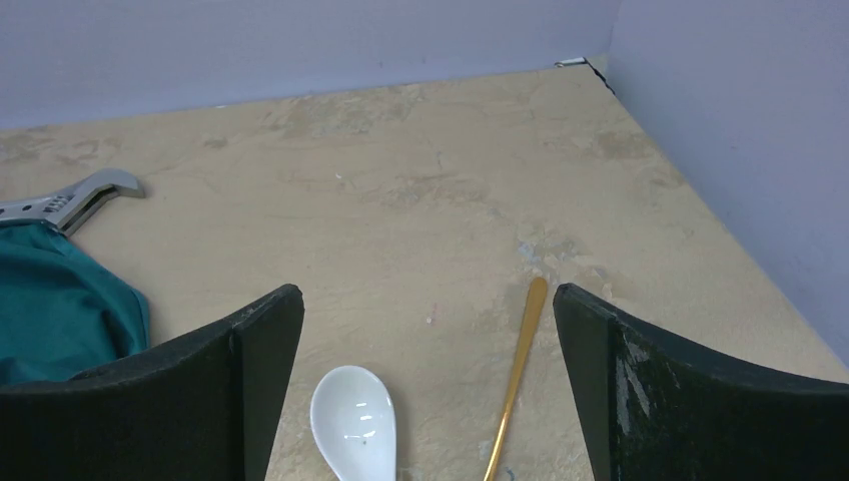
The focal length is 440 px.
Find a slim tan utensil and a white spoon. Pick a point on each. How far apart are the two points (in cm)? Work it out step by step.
Slim tan utensil: at (518, 360), depth ≈ 25.6 cm
White spoon: at (352, 422), depth ≈ 22.7 cm
Difference in the image plane ≈ 9.5 cm
Depth difference = 25.6 - 22.7 = 2.9 cm
Straight-line distance = sqrt(difference in the image plane^2 + depth difference^2) = sqrt(9.5^2 + 2.9^2) = 9.9 cm
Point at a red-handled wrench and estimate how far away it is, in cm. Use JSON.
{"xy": [75, 194], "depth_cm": 34.6}
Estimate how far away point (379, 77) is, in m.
0.49
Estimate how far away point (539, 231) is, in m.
0.33
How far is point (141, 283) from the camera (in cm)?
30.4
